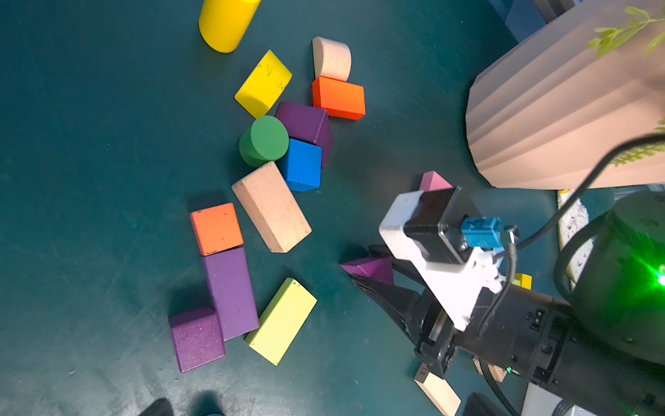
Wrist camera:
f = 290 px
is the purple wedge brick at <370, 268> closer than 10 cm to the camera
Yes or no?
no
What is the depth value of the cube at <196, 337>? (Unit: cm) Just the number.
17.7
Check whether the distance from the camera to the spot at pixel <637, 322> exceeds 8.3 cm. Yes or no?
yes
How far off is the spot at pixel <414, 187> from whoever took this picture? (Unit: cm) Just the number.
34.0
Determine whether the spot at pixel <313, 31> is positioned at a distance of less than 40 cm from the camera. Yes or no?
yes
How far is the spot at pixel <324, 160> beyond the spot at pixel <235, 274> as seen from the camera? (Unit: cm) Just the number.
6.0
